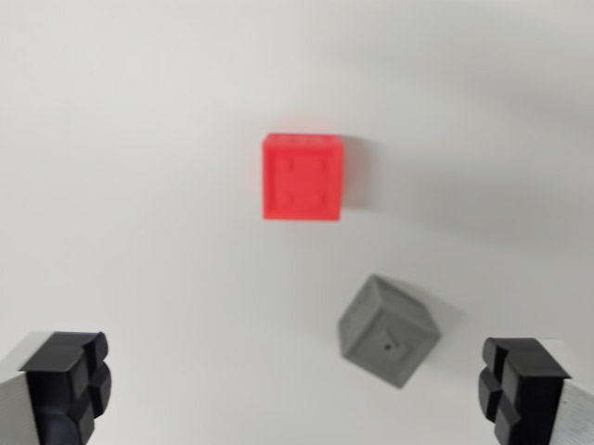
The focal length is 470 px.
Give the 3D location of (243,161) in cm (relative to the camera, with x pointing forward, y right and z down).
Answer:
(36.7, -4.8, -4.9)

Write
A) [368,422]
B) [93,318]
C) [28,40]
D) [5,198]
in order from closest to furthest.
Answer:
[28,40] → [5,198] → [93,318] → [368,422]

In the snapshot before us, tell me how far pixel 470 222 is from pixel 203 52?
0.244 meters

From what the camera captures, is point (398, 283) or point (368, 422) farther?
point (368, 422)

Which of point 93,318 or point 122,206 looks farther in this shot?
point 93,318

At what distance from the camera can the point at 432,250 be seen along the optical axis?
0.387 meters

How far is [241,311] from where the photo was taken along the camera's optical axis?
0.403m

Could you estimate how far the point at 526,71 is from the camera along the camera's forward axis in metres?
0.347

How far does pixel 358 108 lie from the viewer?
35.5cm

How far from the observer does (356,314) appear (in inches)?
14.77

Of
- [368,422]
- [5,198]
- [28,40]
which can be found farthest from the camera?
[368,422]

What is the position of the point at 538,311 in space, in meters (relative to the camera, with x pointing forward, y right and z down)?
(0.401, 0.198, 0.074)

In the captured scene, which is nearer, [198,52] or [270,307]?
[198,52]

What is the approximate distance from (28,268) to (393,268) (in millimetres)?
304

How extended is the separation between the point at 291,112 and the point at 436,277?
0.592ft

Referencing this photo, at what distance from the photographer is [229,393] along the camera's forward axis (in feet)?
1.398

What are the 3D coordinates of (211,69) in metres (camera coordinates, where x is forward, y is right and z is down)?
(0.348, -0.069, -0.114)

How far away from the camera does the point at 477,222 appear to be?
1.246 feet

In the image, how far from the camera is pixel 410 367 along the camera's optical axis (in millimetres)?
354

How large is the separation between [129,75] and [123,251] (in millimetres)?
140

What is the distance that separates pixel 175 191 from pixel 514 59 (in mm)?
274

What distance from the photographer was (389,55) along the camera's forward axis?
0.344 metres

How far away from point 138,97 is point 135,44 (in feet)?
0.122
